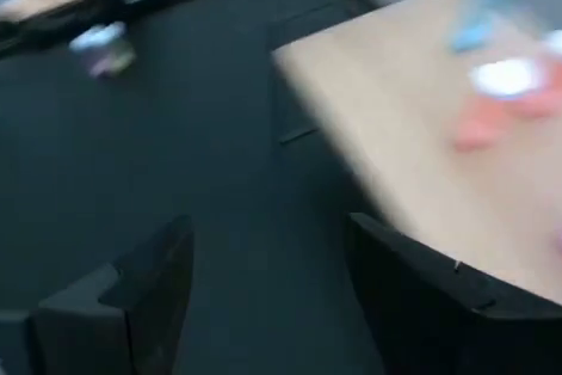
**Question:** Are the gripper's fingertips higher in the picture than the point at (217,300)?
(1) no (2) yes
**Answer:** 2

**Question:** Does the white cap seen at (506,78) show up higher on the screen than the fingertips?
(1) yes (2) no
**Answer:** 1

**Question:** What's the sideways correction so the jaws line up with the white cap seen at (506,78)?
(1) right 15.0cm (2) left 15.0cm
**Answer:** 1

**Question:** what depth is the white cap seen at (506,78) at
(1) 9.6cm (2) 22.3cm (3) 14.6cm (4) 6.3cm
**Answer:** 2

